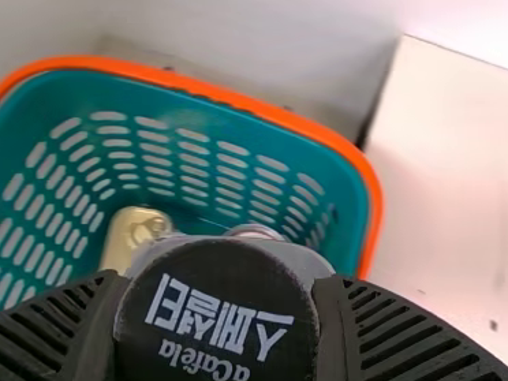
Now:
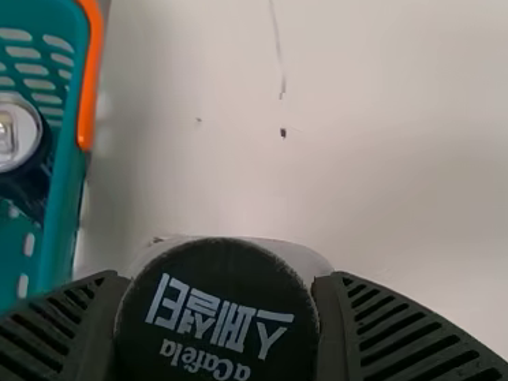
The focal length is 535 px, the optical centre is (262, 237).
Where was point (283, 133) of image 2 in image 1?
[493, 325]
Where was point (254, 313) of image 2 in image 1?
moved
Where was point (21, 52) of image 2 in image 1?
[267, 174]
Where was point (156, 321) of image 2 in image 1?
moved
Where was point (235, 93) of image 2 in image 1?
[457, 273]
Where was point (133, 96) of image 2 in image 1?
hidden
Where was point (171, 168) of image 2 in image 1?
hidden
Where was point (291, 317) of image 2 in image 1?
moved
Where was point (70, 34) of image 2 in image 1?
[336, 187]
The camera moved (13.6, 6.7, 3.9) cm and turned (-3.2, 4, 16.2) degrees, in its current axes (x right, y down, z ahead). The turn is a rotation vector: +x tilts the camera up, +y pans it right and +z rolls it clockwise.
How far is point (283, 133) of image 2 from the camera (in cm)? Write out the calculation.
Match in image 1: (493, 325)
Lens distortion: small
With the camera's turn undone = (493, 325) rotated by (3.2, -4, -16.2) degrees = (460, 233)
Disparity in x = 460 − 283 = 177 px
Pixels from centre = 460 − 262 = 198 px
Depth = (focal length × move right − pixels from centre × move ahead) ÷ disparity = (535 × 13.6 − 198 × 3.9) ÷ 177 = (7276 − 772.2) ÷ 177 = 6503.8 ÷ 177 = 36.7 cm
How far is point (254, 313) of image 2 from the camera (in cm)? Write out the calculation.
Match in image 1: it moved, so can't triangulate
Depth ≈ 10.1 cm
